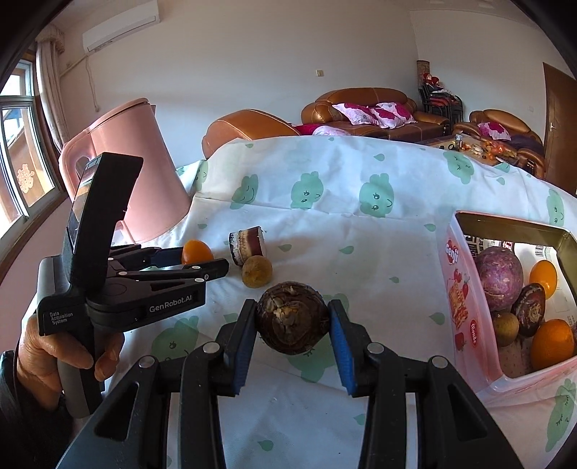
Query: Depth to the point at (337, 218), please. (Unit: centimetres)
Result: The point at (337, 218) sits about 24.4cm away.
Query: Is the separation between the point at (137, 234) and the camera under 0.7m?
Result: Yes.
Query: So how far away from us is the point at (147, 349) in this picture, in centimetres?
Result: About 14.9cm.
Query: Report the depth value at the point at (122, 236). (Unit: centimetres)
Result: The depth is 32.7cm.
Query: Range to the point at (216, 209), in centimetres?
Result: It's roughly 31.0cm from the lens.
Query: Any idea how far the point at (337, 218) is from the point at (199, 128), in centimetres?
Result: Somewhere around 222.9cm.
